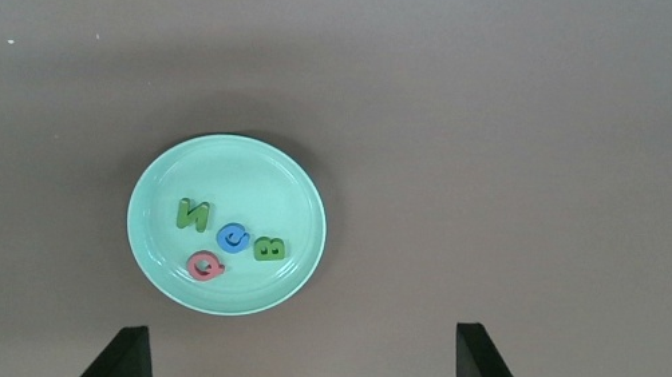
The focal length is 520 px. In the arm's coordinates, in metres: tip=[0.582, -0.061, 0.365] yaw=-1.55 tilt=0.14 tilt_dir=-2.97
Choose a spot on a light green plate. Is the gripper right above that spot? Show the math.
Light green plate: at (225, 225)
Going straight down, the gripper lands at: (314, 112)
Gap right in the image ~ -0.095 m
Gap up in the image ~ -0.118 m
Image right, in the arm's axes = (cos(yaw), sin(yaw)) = (cos(-1.55), sin(-1.55)) = (0.021, -1.000)
Image up, in the arm's axes = (-sin(yaw), cos(yaw)) = (1.000, 0.021)
Move = gap right * image right + gap up * image up = -0.095 * (0.021, -1.000) + (-0.118) * (1.000, 0.021) = (-0.120, 0.093) m
Target = tip + move = (0.582, -0.061) + (-0.120, 0.093) = (0.462, 0.032) m
Length of the move = sqrt((-0.120)**2 + 0.093**2) = 0.152 m
Lined up (within 0.02 m)? 0.152 >= 0.02, so no
